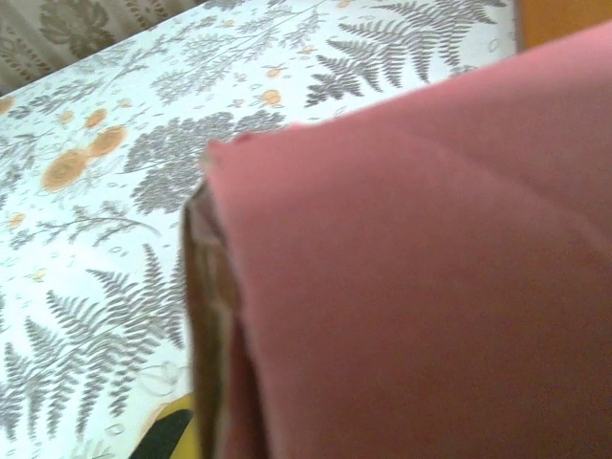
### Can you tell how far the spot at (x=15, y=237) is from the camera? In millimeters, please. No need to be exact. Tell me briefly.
Somewhere near 279 mm.

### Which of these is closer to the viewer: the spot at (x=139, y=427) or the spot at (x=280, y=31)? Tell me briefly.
The nearer one is the spot at (x=139, y=427).

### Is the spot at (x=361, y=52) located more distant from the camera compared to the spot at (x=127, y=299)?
Yep.

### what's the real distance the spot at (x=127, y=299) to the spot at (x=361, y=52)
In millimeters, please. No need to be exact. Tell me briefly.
About 235 mm apart.

